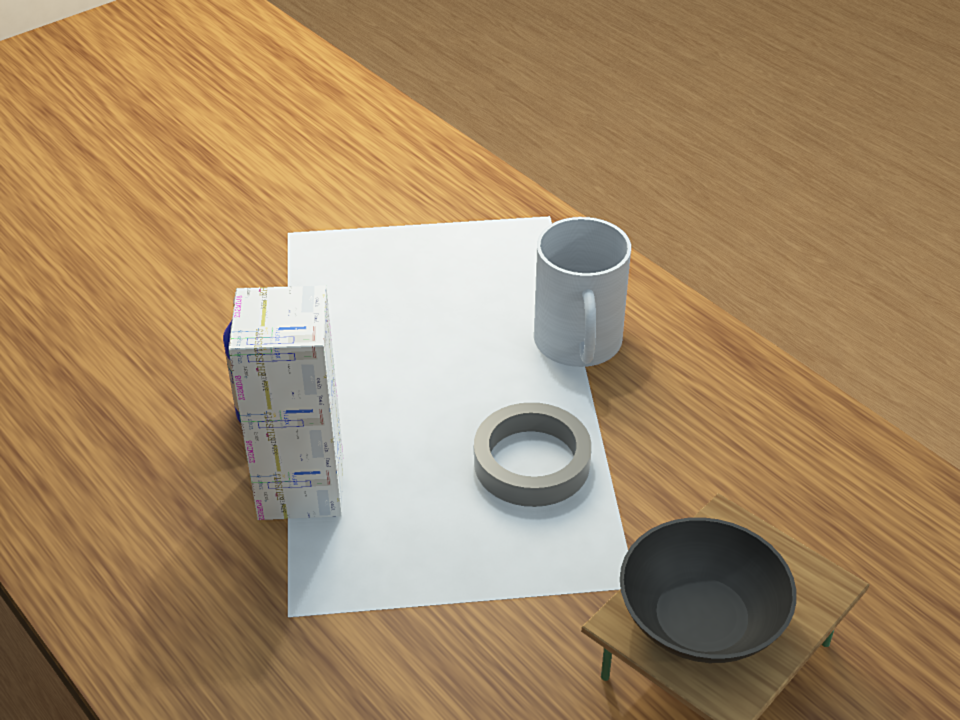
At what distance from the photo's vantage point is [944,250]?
246.9cm

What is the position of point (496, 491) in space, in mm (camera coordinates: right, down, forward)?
(14, 112, 1162)

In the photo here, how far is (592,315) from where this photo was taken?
3.955 feet

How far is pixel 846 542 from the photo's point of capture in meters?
1.13

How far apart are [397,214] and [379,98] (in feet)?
0.76

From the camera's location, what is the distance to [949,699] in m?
1.02

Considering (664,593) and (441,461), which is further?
(441,461)

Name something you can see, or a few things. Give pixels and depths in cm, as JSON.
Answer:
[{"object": "bowl", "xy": [707, 589], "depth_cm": 100.4}]

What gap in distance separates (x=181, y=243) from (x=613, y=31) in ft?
6.02

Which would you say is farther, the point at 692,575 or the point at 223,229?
the point at 223,229

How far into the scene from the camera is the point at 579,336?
1260 millimetres

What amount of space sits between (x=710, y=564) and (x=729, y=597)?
0.03 metres

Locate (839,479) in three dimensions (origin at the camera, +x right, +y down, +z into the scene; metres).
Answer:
(0.312, 0.104, 1.182)

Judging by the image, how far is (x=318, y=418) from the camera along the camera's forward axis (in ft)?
3.51

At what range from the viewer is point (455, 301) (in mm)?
1356

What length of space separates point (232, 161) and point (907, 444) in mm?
791

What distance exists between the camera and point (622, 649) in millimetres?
970

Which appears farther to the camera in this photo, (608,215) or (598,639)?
(608,215)
